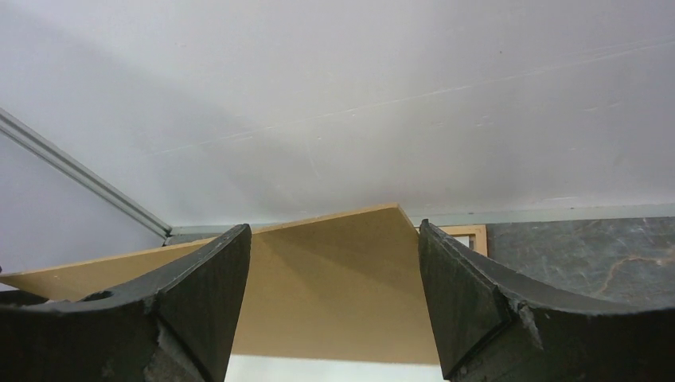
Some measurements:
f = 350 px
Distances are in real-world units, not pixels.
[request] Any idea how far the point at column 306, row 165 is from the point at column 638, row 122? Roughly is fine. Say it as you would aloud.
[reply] forty-three centimetres
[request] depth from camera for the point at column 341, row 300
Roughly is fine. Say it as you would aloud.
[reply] twenty-one centimetres
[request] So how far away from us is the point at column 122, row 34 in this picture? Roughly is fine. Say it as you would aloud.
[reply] forty-five centimetres
